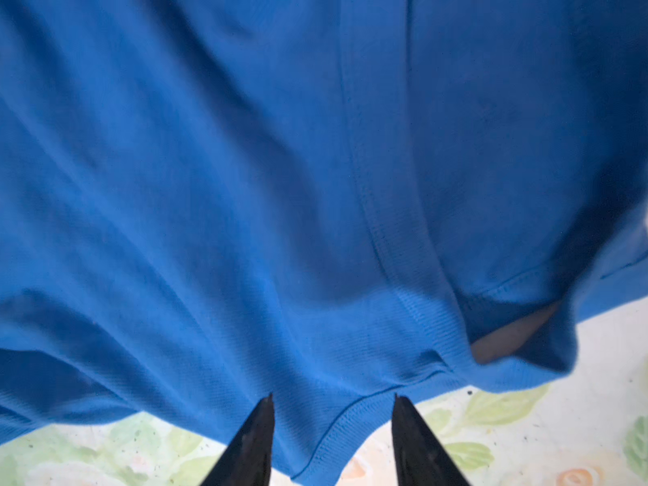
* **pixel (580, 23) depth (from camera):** 10 centimetres
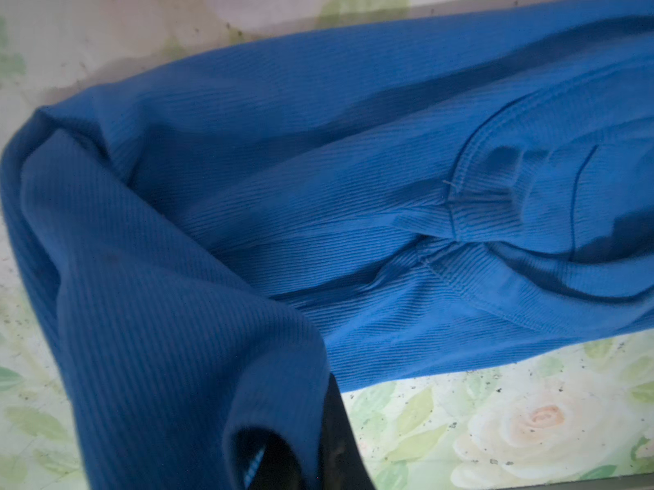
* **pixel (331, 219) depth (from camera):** 12 centimetres
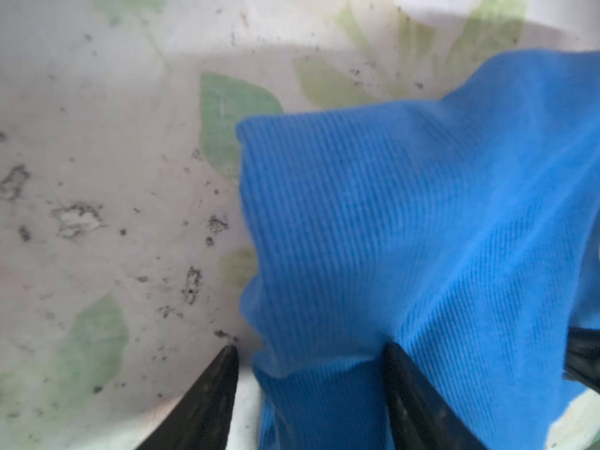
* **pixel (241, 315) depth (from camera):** 10 centimetres
